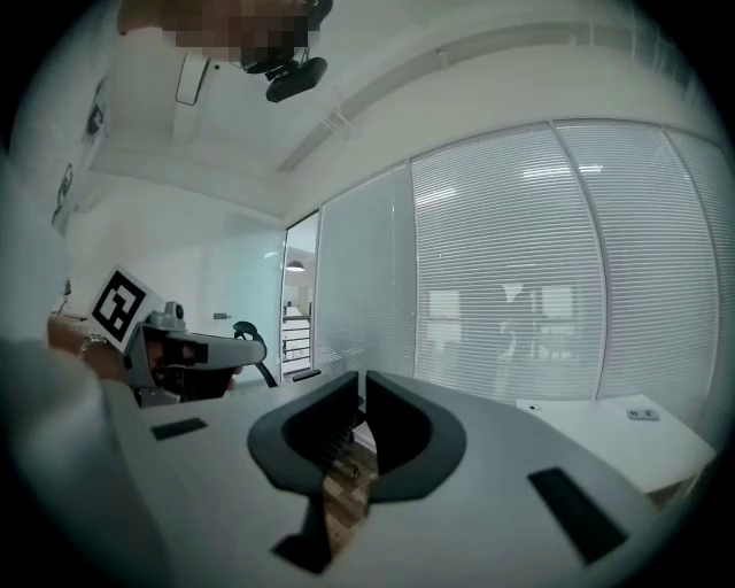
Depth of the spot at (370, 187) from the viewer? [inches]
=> approximately 57.3in
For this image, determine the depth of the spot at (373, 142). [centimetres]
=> approximately 145.7cm
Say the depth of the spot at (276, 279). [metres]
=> approximately 2.301m
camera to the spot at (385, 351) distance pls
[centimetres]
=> approximately 119.6cm
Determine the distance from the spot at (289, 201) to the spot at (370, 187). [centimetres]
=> approximately 168.5cm
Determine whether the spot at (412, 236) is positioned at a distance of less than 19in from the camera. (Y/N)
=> N
